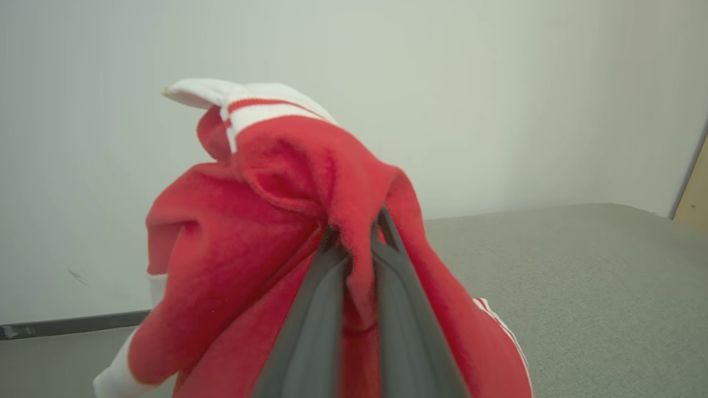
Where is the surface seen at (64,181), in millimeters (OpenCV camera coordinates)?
(-695, -44, 682)

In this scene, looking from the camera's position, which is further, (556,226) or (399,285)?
(556,226)

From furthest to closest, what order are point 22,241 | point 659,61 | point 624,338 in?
point 659,61
point 22,241
point 624,338

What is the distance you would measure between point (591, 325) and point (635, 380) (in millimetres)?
84

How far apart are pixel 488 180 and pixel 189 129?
859 mm

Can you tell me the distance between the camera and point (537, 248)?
571 mm

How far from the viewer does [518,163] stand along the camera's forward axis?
95.7 centimetres

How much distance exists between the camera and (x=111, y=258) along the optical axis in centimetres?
76.7

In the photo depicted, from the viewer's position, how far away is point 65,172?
2.224ft

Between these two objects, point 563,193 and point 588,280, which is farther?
point 563,193

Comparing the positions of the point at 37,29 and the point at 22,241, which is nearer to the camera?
the point at 37,29

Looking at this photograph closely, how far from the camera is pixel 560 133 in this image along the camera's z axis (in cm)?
95.7

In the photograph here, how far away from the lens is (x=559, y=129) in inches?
37.42

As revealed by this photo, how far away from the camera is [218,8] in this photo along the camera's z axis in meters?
0.64

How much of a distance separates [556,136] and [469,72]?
383 mm

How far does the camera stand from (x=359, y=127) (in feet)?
2.63

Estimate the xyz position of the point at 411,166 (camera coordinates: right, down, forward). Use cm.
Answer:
(16.7, -9.3, 87.4)

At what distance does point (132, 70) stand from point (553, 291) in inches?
36.08

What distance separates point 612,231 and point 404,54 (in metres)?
0.62

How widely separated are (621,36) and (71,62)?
1.41 meters

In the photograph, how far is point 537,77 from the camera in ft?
2.85

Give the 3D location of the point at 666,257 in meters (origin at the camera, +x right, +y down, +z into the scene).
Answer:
(0.564, 0.104, 0.521)

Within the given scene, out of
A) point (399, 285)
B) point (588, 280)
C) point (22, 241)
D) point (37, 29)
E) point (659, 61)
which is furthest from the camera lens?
point (659, 61)
